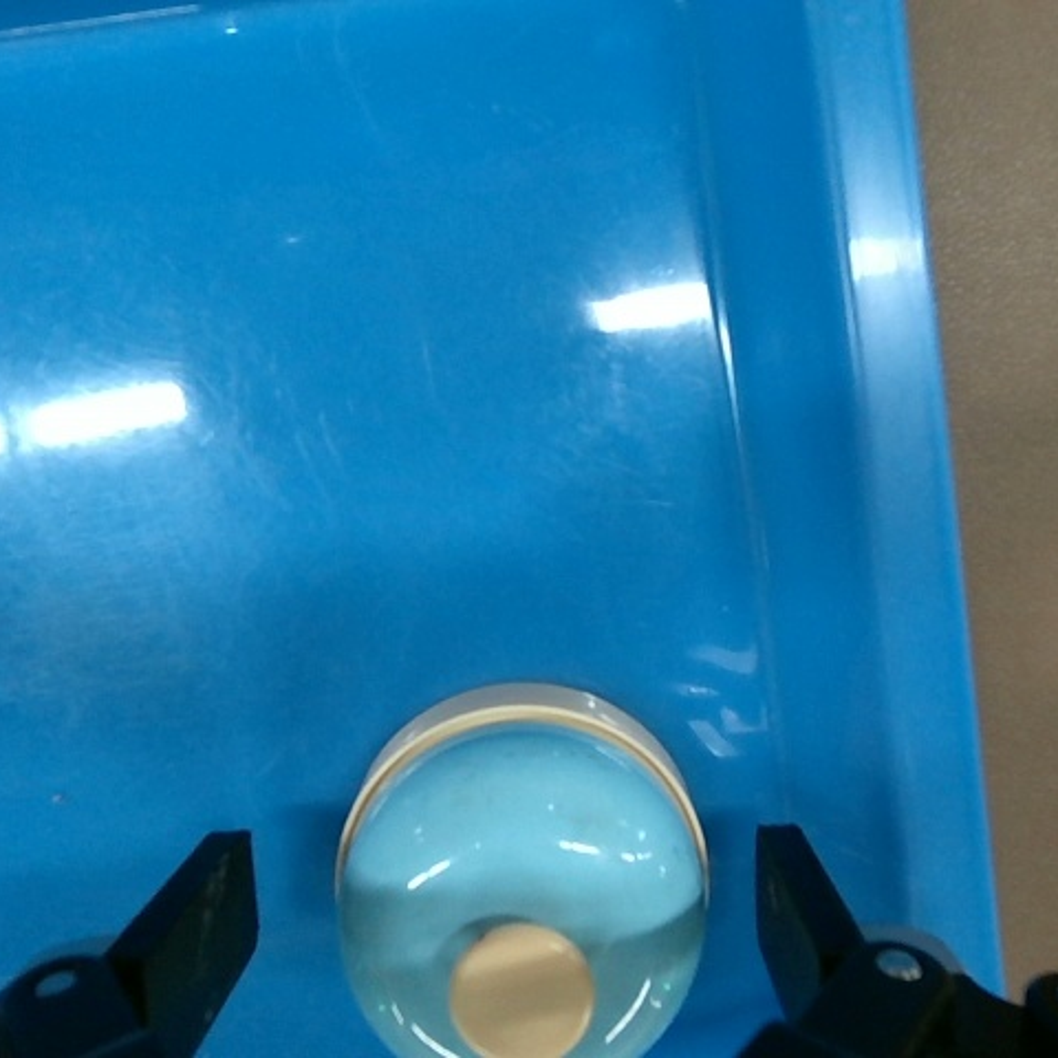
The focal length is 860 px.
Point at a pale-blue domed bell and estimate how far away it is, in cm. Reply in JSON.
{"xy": [525, 884], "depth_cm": 12.3}
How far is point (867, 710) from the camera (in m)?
0.132
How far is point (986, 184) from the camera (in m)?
0.152
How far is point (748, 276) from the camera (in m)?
0.141
